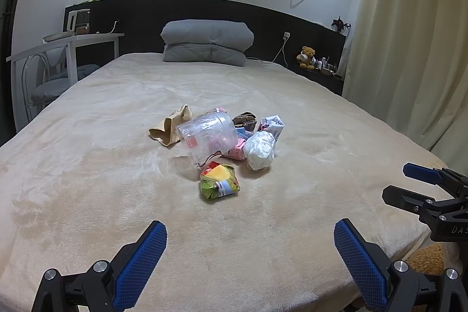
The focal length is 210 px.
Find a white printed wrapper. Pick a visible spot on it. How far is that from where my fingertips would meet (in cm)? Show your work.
Where the fingertips would meet: at (251, 219), depth: about 13.1 cm
White printed wrapper: at (273, 124), depth: about 35.0 cm
Ahead = object depth - fingertip depth = 35.0 - 13.1 = 21.9 cm
Right of the fingertips: about 3.7 cm
Down from the fingertips: about -10.3 cm
Total distance = sqrt(ahead^2 + right^2 + down^2) = sqrt(21.9^2 + 3.7^2 + (-10.3)^2) = 24.5 cm
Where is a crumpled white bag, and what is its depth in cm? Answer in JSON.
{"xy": [259, 150], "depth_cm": 30.3}
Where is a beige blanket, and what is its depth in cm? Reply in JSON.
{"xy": [80, 176], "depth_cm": 21.8}
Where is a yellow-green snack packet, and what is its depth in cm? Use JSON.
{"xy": [219, 182], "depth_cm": 25.7}
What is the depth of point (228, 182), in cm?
26.8
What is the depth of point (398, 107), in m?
1.345
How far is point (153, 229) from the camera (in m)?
0.100
